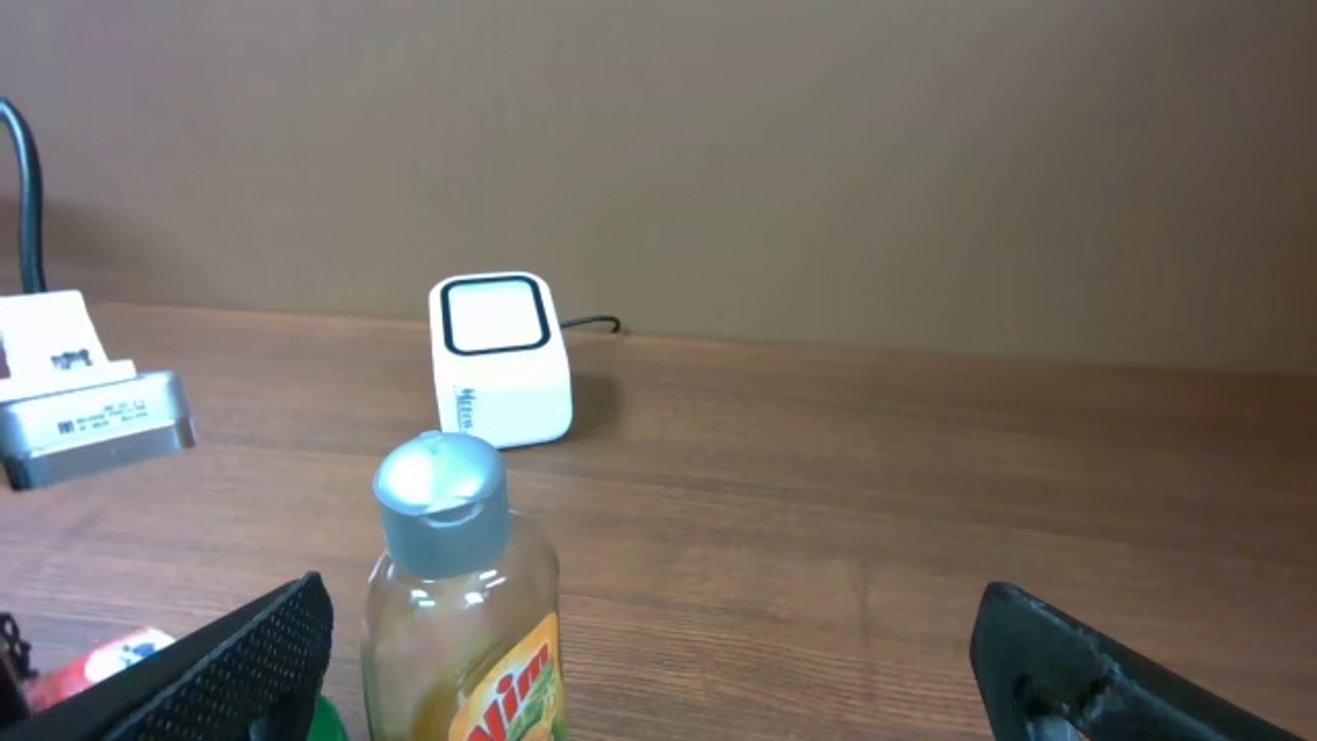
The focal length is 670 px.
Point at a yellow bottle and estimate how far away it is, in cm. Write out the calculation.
Pixel: (459, 641)
Edges: (371, 586), (556, 586)
Apparent size = 556 − 371 = 185 px
Physical size ≈ 4.8 cm
Depth = focal length × physical size / apparent size = 670 × 4.8 / 185 = 17.4 cm
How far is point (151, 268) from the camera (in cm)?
68.2
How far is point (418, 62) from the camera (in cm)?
55.3
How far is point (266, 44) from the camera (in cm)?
56.4
